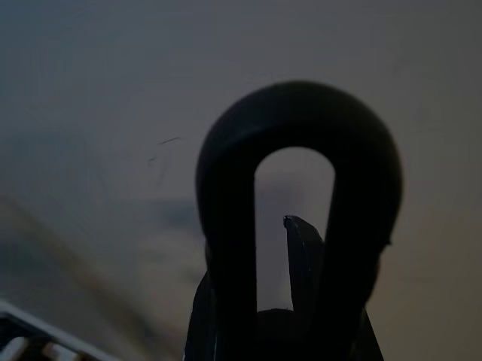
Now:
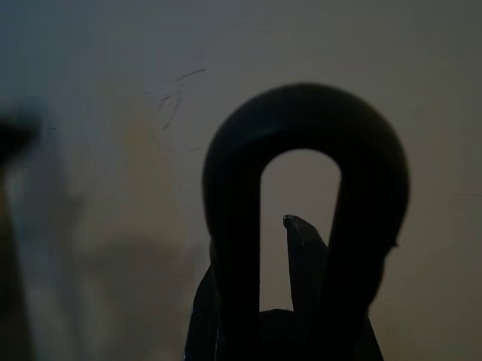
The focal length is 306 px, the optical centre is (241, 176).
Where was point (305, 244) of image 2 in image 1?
on the gripper
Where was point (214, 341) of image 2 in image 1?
on the gripper
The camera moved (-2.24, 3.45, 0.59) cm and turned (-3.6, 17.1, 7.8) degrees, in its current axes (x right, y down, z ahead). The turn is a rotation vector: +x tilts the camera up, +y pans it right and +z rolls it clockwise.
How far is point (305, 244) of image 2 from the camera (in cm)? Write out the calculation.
In image 1: it moves with the camera, so can't triangulate
Estimated depth ≈ 8.7 cm
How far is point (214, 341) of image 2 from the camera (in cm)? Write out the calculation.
In image 1: it moves with the camera, so can't triangulate
Estimated depth ≈ 6.8 cm
